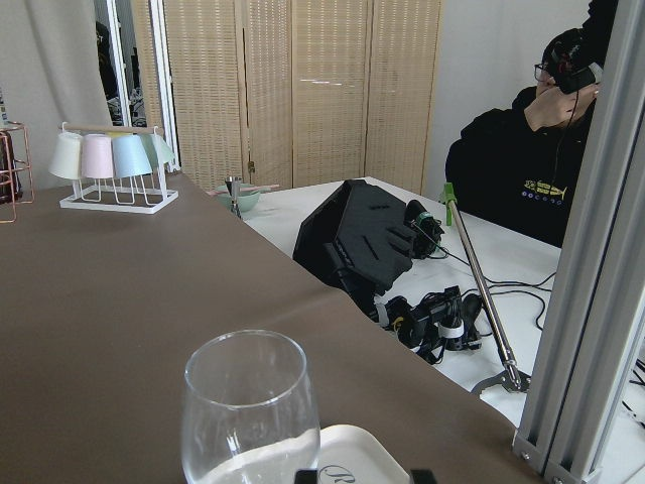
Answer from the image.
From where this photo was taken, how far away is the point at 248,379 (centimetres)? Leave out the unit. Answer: 27.5
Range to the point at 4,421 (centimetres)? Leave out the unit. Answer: 46.5
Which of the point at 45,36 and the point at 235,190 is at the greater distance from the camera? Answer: point at 45,36
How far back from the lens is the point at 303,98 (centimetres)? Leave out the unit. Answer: 212.3
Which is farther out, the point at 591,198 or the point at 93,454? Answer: point at 93,454
